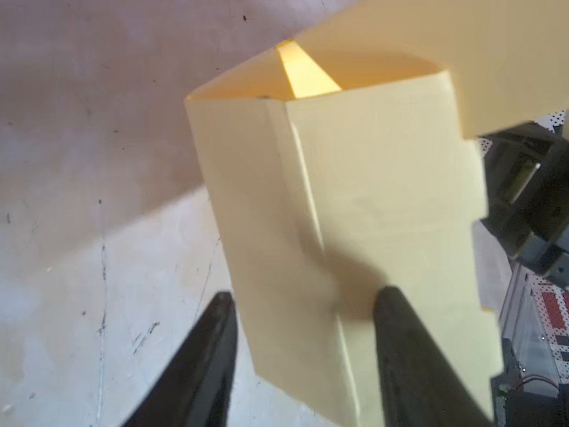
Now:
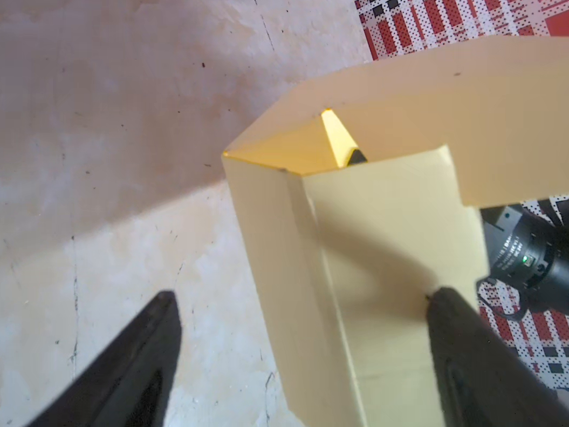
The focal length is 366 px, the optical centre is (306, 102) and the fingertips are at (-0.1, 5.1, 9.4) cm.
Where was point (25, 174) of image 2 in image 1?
[46, 130]
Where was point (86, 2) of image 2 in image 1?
out of view
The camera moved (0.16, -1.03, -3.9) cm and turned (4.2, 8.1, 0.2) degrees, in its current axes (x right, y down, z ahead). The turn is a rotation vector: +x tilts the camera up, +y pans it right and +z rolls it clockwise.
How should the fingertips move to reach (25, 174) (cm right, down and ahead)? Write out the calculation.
Match in image 1: (46, 130)
Lens distortion: small
Without the rotation = (46, 130) rotated by (-4.2, -8.1, -0.2) degrees = (-44, 164)
Shift in x = -44 - 25 = -69 px
Pixels from centre = -44 - 306 = -350 px
Depth = (focal length * move right - pixels from centre * move ahead) / shift = (366 * 0.16 - (-350) * (-3.9)) / (-69) = (58.56 - 1365) / (-69) = -1306.44 / (-69) = 18.9 cm
Right of the camera: about -14.6 cm
Down from the camera: about 3.4 cm
Offset = (right, down, depth) - fingertips = (-14.6, 3.4, 18.9) - (-0.1, 5.1, 9.4) = (-14.5, -1.7, 9.5) cm
Would closing now pinch that exact spot? no
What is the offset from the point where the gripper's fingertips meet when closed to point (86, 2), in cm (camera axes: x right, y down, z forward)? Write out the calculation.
Match in image 1: out of view, so can't triangulate
Depth: about 24.8 cm
Right of the camera: about -15.0 cm
Down from the camera: about -6.4 cm
Offset = (right, down, depth) - fingertips = (-15.0, -6.4, 24.8) - (-0.1, 5.1, 9.4) = (-14.9, -11.5, 15.4) cm
Would closing now pinch that exact spot? no
